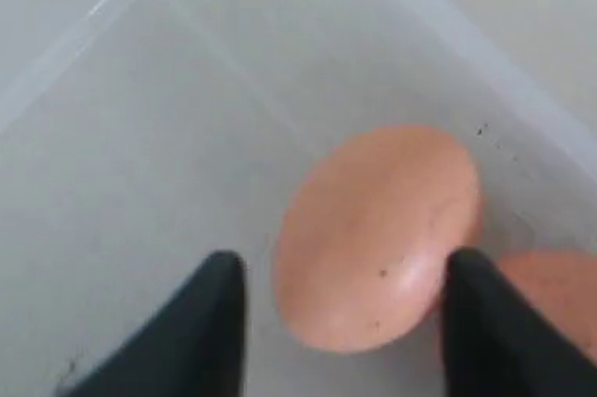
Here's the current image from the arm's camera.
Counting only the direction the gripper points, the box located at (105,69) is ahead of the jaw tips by 120 mm.
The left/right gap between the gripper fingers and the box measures 71 mm left.
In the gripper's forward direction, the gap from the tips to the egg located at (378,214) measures 46 mm.
